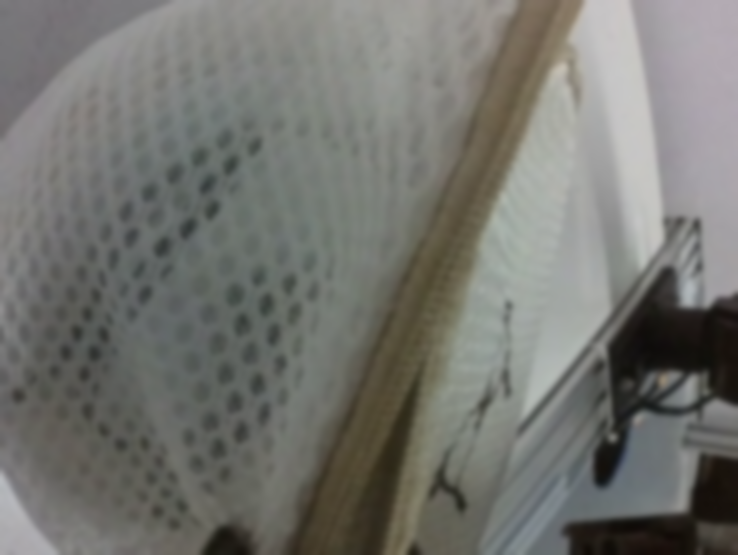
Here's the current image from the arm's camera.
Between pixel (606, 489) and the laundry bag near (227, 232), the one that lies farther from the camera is pixel (606, 489).
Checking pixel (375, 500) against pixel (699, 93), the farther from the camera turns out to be pixel (699, 93).
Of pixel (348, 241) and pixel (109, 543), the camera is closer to pixel (348, 241).
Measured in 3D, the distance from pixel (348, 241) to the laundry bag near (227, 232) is 2.2 cm.
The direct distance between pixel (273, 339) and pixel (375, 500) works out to 2.9 cm.
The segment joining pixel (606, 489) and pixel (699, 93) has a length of 42.5 cm.
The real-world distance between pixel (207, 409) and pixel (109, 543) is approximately 5.3 cm.
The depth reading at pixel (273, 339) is 9.0 cm.
